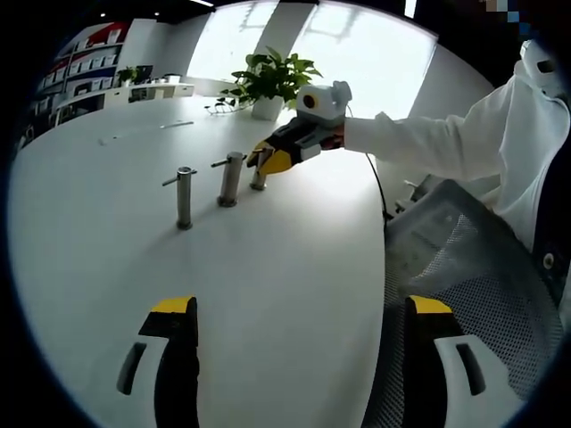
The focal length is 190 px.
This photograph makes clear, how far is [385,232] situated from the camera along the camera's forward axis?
1.084 feet

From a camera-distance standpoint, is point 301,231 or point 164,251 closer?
point 164,251

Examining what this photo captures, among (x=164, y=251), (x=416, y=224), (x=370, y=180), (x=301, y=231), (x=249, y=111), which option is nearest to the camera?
(x=164, y=251)

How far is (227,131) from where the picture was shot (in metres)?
0.466

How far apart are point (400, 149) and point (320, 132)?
0.143 metres

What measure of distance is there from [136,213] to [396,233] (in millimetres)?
391

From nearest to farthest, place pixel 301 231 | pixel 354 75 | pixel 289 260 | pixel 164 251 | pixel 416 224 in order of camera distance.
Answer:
pixel 164 251 < pixel 289 260 < pixel 301 231 < pixel 416 224 < pixel 354 75

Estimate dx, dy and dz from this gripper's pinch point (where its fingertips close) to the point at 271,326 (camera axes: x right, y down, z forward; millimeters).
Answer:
(-23, 26, 13)

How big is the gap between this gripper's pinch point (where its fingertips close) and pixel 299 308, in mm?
40

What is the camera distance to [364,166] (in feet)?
2.313

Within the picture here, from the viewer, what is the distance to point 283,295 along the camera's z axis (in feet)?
0.510

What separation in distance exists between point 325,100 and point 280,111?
24.76 inches

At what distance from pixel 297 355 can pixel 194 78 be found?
428.8 cm

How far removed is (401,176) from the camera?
7.008ft

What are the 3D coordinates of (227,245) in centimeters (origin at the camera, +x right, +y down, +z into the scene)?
(-6.8, 2.8, 17.6)

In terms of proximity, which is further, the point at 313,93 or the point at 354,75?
the point at 354,75

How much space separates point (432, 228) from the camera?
0.257m

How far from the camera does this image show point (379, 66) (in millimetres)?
1633

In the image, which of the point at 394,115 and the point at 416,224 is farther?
the point at 394,115

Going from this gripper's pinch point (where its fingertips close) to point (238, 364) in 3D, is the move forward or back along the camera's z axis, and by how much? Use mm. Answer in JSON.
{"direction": "back", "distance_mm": 20}

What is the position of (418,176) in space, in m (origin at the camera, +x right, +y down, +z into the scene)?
(1.569, -0.537, 2.028)

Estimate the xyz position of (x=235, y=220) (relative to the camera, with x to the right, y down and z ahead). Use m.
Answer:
(-0.070, 0.003, 0.208)

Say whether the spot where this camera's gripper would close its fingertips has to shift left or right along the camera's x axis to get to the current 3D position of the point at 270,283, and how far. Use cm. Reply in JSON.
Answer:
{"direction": "left", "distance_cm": 2.7}

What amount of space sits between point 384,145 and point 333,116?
108 millimetres

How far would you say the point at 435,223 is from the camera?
0.834 feet

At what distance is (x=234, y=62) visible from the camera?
2281 millimetres

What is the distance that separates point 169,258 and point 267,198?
0.527ft
